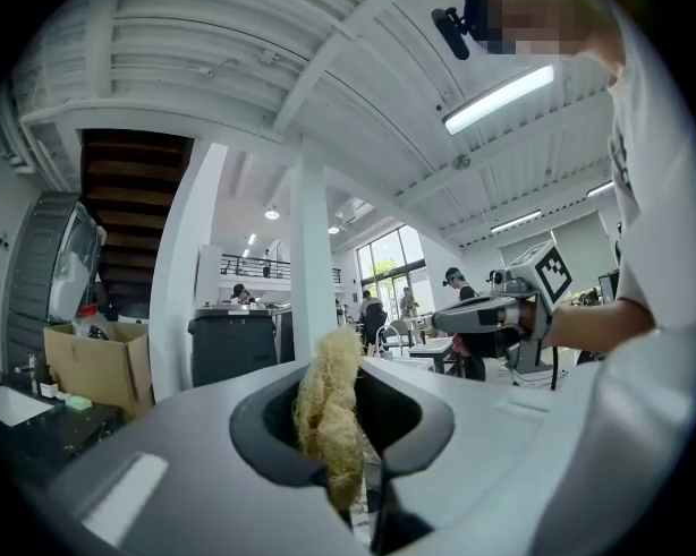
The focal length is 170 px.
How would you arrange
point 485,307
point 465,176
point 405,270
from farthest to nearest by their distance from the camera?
point 405,270 → point 465,176 → point 485,307

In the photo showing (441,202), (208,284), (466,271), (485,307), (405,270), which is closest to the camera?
(485,307)

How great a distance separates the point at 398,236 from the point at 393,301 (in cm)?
229.2

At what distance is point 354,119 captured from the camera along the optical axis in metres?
1.254

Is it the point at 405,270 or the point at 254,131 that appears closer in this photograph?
the point at 254,131

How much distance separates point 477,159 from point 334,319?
7.854 ft

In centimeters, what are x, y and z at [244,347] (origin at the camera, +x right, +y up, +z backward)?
(-63.3, -43.0, -90.7)

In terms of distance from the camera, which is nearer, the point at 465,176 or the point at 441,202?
the point at 465,176

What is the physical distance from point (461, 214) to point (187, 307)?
447.1 cm

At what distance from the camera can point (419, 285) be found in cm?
543.4

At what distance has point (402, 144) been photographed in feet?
5.115

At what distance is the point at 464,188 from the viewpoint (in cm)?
229.2

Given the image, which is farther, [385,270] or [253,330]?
[385,270]

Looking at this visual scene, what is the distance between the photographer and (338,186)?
5.808 ft

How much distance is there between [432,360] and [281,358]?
50.84 inches

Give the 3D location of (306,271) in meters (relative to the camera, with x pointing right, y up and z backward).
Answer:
(-0.248, 0.041, -1.002)

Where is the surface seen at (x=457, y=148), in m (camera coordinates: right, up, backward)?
(1.275, 1.475, -1.500)

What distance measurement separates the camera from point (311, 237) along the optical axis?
3.568ft

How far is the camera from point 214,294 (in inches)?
64.26

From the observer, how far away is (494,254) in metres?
3.997

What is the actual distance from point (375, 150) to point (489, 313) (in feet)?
6.811

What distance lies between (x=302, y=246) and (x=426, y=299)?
203.66 inches

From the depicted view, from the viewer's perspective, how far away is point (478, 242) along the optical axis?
4353 mm
